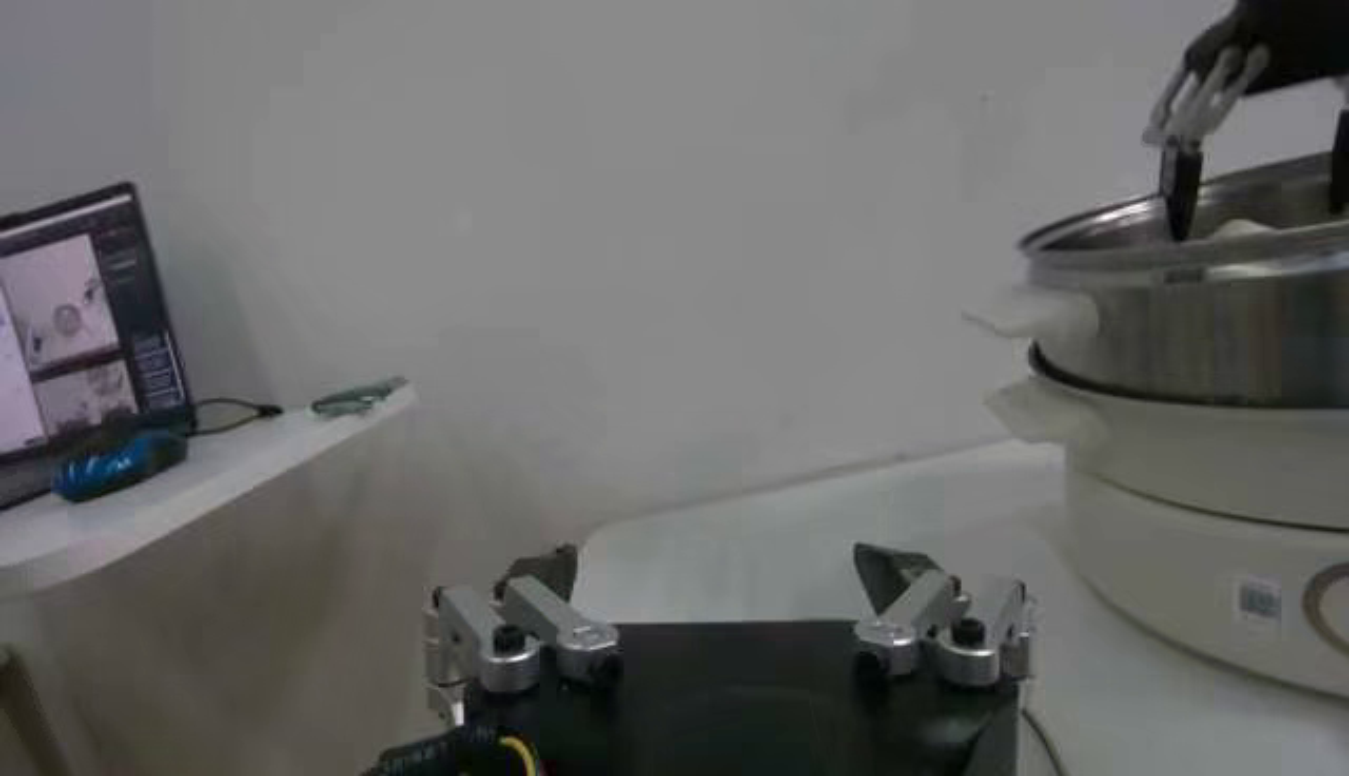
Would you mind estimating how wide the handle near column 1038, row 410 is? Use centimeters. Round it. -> roughly 3 centimetres
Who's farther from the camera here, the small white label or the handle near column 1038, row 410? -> the handle
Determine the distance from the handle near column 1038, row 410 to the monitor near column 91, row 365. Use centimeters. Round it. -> roughly 86 centimetres
